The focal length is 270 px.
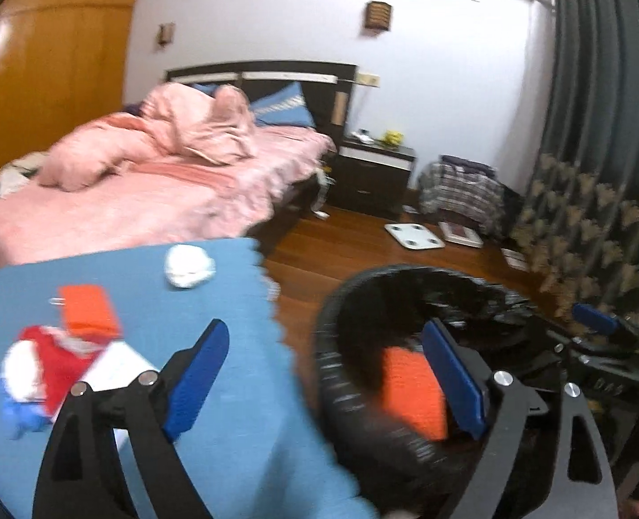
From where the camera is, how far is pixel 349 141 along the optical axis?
165.2 cm

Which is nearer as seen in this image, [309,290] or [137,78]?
[309,290]

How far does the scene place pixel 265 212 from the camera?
1079mm

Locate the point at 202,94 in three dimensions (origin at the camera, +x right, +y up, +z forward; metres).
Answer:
(-0.590, 0.814, 1.093)

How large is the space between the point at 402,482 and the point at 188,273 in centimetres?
32.2

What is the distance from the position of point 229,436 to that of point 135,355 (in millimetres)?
105

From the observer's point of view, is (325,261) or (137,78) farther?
(137,78)

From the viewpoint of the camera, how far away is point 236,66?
1.843m

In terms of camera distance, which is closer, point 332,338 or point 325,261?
point 332,338

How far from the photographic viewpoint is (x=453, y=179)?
5.327 ft

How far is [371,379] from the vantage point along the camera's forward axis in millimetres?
353

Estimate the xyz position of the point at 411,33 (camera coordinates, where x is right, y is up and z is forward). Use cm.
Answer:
(66.4, 165.7, 140.7)

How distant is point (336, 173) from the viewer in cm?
175.4

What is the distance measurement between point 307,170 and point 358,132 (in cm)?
70.1

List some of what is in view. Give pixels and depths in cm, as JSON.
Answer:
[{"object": "blue foam mat", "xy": [217, 280], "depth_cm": 35.0}]

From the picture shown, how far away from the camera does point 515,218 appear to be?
1.630m

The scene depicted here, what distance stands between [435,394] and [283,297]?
80.4 centimetres

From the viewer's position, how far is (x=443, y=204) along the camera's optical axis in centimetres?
173.3
